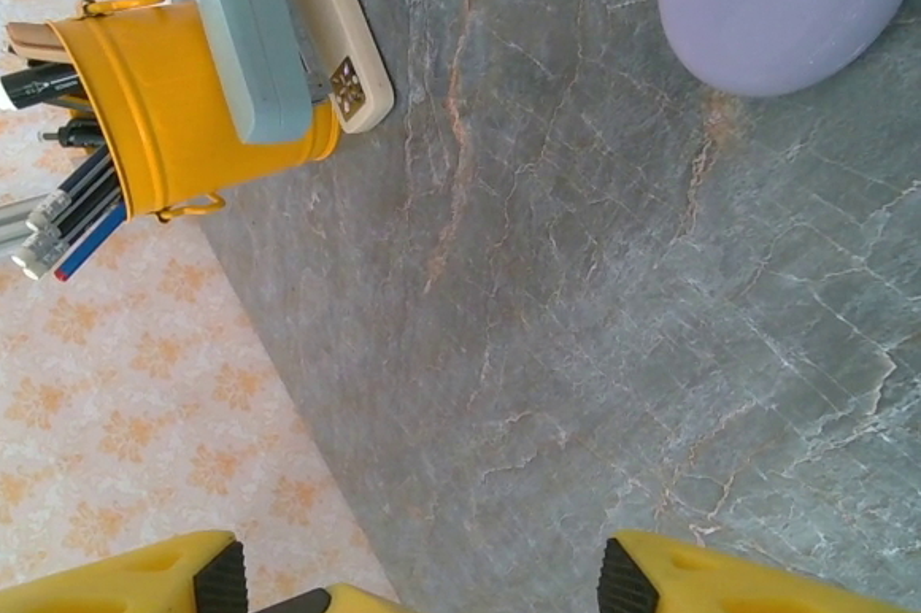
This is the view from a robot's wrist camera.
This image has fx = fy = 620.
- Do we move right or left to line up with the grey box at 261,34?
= left
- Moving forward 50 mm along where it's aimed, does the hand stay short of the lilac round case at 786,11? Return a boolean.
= true
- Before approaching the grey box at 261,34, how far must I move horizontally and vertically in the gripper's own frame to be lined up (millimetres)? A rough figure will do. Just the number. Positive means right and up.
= -65, 69
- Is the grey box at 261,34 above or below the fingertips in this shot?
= above
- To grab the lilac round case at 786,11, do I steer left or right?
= right
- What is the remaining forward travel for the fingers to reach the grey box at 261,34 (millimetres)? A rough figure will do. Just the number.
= 210
